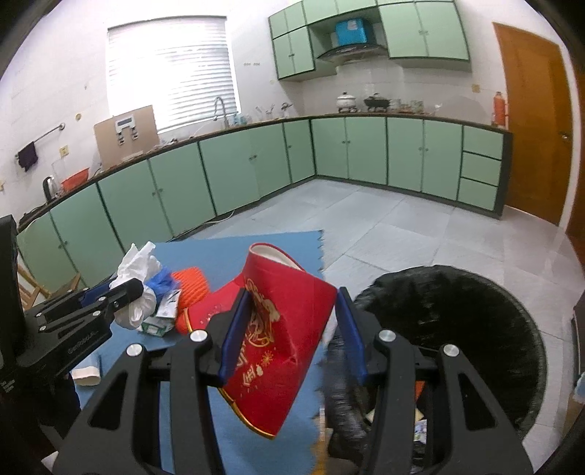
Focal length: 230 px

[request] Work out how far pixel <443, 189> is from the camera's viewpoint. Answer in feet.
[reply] Approx. 5 feet.
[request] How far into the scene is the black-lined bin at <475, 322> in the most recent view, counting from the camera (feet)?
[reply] Approx. 1 foot.
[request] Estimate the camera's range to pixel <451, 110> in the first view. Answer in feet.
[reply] Approx. 5 feet.
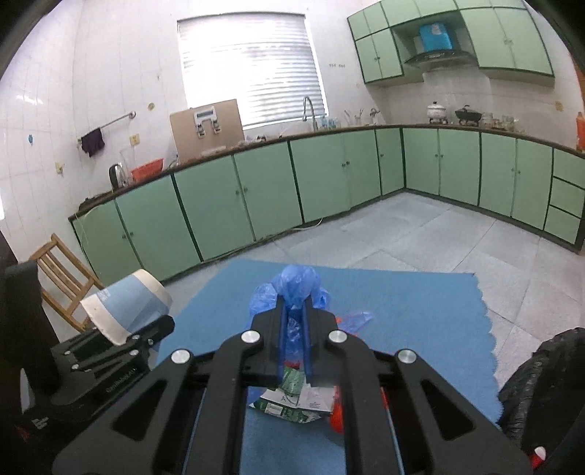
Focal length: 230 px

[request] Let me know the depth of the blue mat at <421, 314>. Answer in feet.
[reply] Approx. 1 foot.
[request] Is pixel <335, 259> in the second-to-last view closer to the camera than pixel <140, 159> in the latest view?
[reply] Yes.
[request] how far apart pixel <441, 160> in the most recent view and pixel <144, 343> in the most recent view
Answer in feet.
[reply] Approx. 8 feet.
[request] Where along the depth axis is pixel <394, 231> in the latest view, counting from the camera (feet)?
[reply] Approx. 5 feet.
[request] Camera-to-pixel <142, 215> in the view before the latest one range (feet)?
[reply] Approx. 5 feet.
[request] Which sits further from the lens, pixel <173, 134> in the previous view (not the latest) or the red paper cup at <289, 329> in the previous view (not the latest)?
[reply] Pixel <173, 134> in the previous view (not the latest).
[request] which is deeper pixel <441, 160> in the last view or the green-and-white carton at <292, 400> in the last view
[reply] Pixel <441, 160> in the last view.
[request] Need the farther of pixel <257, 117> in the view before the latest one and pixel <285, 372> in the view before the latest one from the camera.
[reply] Pixel <257, 117> in the view before the latest one.
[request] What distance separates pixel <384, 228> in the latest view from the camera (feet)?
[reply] Approx. 5 feet.
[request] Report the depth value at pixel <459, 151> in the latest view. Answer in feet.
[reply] Approx. 5 feet.
